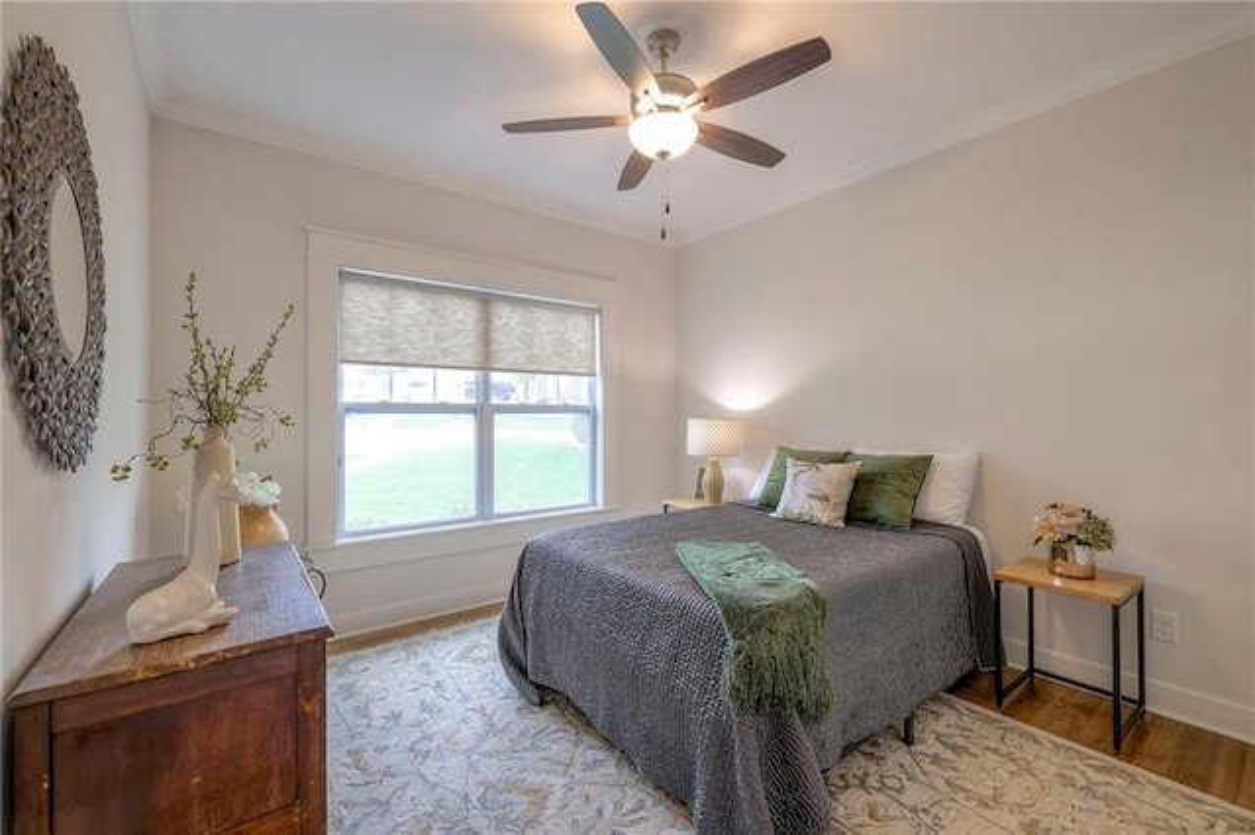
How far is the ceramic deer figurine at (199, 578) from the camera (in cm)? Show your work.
Endpoints: (233, 477), (131, 644)
True span ≈ 38.5 cm
Span in pixels = √((233 - 131)² + (644 - 477)²) = 196 px
Focal length ≈ 530 px
Depth = focal length × true span / span in pixels = 530 × 38.5 / 196 = 104.1 cm
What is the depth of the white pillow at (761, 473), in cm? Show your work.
Endpoints: (775, 447), (751, 503)
True span ≈ 38.5 cm
Span in pixels = √((775 - 751)² + (503 - 447)²) = 61 px
Depth = focal length × true span / span in pixels = 530 × 38.5 / 61 = 334.5 cm
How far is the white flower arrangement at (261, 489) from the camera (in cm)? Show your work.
Endpoints: (235, 483), (280, 484)
True span ≈ 13.9 cm
Span in pixels = √((280 - 235)² + (484 - 483)²) = 45 px
Depth = focal length × true span / span in pixels = 530 × 13.9 / 45 = 163.7 cm
